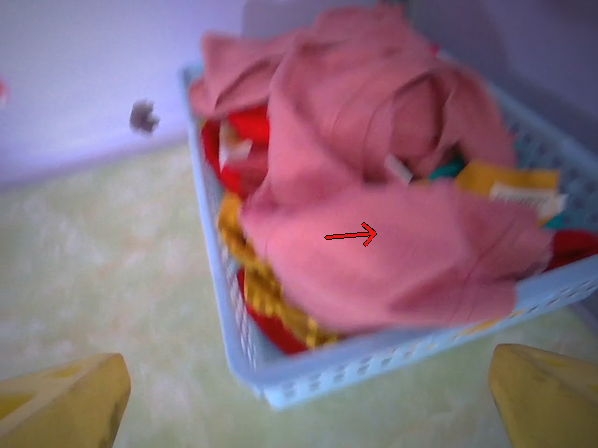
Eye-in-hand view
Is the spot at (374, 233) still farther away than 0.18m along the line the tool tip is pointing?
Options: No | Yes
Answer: No
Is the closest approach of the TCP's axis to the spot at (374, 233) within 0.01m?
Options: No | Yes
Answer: No
